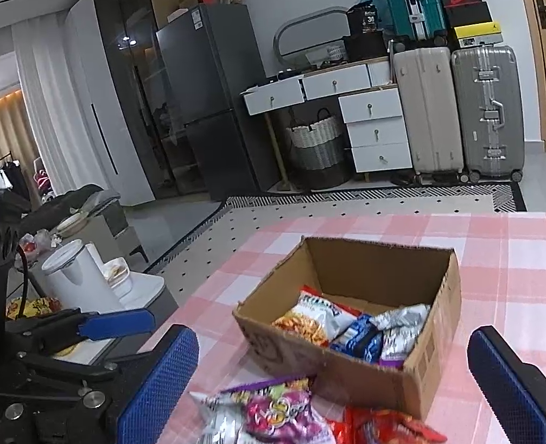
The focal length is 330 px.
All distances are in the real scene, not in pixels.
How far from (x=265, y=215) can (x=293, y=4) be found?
1666 mm

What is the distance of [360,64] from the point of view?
177.7 cm

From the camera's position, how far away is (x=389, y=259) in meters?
0.388

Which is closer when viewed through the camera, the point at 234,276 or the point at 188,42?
the point at 234,276

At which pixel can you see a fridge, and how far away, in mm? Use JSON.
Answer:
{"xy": [214, 100], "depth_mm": 2435}

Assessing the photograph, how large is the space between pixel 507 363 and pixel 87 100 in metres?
4.183

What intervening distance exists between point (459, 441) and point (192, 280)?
1688 millimetres

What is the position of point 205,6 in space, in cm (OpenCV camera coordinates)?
(-56.7, -158.2, 207.2)

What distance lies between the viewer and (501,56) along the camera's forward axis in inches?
50.54

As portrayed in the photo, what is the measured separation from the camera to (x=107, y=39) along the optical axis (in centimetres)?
290.7

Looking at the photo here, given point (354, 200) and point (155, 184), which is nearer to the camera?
point (354, 200)

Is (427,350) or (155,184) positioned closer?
(427,350)

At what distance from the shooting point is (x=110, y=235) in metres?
1.540

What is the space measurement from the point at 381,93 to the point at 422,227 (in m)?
1.462

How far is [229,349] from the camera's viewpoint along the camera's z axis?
46.7 centimetres

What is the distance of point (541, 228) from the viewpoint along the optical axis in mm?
445

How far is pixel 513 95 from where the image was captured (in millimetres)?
1349

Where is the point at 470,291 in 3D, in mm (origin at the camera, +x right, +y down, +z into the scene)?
(272, 97, 397)
